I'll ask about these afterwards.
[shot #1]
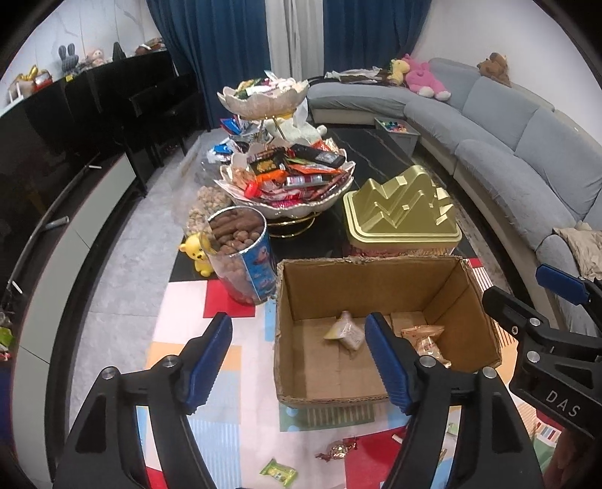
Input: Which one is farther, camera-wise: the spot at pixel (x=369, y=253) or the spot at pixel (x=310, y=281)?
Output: The spot at pixel (x=369, y=253).
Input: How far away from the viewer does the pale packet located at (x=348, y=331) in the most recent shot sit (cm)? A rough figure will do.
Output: 31cm.
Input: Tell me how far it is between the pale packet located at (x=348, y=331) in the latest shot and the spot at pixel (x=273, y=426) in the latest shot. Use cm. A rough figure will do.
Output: 18cm.
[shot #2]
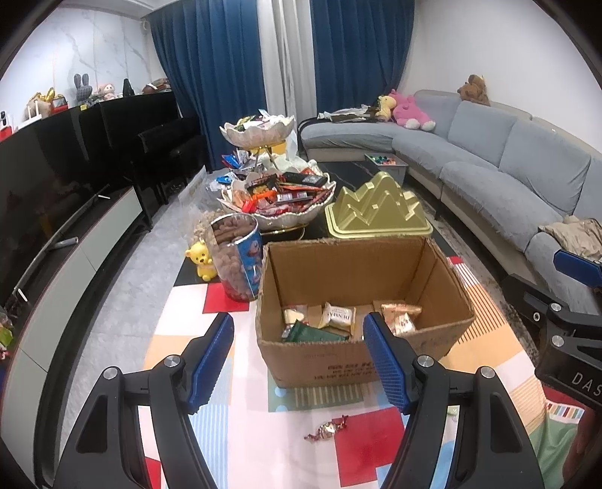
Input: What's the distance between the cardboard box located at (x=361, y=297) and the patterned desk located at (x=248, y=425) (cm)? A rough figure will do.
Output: 27cm.
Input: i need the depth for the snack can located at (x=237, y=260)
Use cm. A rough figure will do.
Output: 36cm.
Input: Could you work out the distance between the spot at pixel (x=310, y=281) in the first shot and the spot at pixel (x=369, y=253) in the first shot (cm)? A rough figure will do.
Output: 13cm.
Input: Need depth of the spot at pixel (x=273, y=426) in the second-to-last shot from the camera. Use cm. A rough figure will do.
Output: 26cm.
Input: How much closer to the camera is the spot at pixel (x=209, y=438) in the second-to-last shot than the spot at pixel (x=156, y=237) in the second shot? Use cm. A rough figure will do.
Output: 121cm.
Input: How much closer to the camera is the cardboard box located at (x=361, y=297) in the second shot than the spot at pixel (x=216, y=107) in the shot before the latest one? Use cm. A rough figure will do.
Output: 158cm.
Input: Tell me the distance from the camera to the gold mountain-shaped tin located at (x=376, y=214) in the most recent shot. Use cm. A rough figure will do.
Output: 39cm.
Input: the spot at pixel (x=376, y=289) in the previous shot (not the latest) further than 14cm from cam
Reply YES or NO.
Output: YES.
